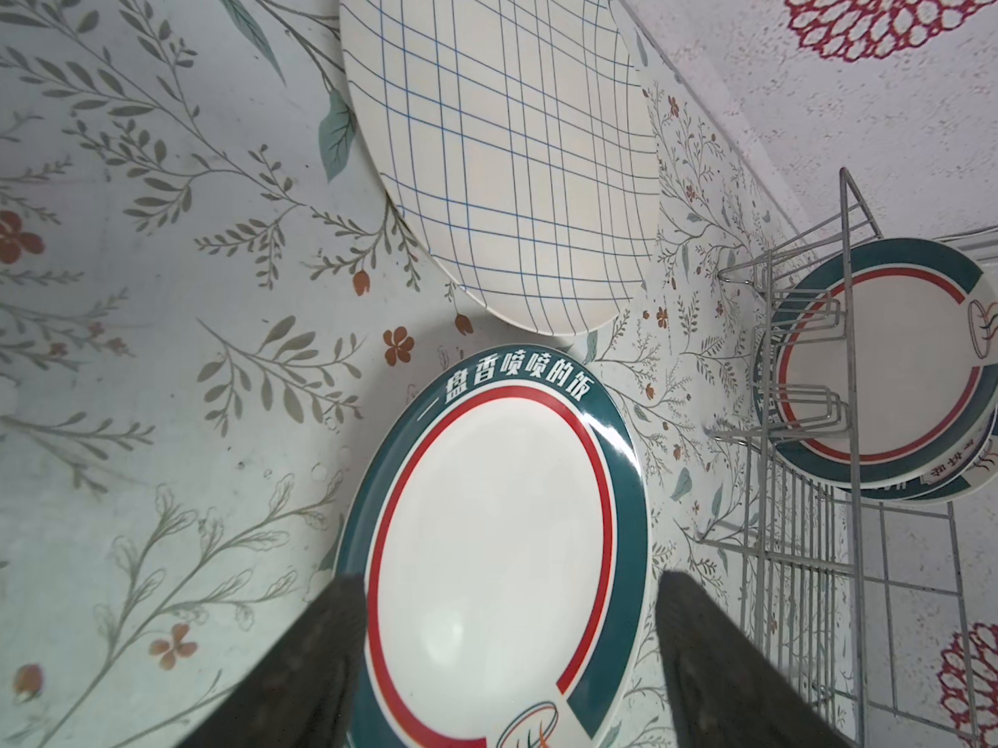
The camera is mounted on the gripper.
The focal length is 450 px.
how far forward must the claw go to be level with the plate at (x=498, y=534)
=> 101 mm
If I wanted my jaws lined up with the plate at (x=498, y=534), how far would I slide sideways?
=> left 11 mm
